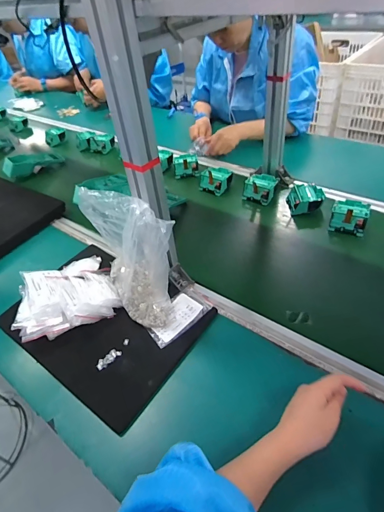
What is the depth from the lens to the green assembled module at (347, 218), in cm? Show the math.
Opposite edges: (331, 208), (369, 216)
Physical span across the view ≈ 8.6 cm
Span in pixels = √((369 - 331)² + (216 - 208)²) = 39 px
Focal length ≈ 330 px
Depth = focal length × physical span / span in pixels = 330 × 8.6 / 39 = 72.8 cm
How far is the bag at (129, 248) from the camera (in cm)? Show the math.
Opposite edges: (100, 191), (161, 327)
Physical span across the view ≈ 25.1 cm
Span in pixels = √((161 - 100)² + (327 - 191)²) = 149 px
Depth = focal length × physical span / span in pixels = 330 × 25.1 / 149 = 55.6 cm
